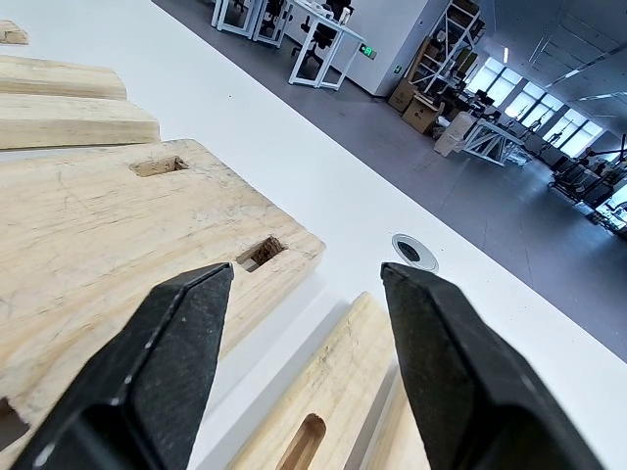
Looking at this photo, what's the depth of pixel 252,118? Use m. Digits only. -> 0.374
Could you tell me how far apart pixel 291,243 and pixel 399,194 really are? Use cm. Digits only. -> 27.7
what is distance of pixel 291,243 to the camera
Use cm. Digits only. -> 19.6
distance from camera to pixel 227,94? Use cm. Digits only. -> 39.1
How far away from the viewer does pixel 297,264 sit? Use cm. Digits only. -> 18.4
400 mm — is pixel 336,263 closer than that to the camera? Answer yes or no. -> Yes.
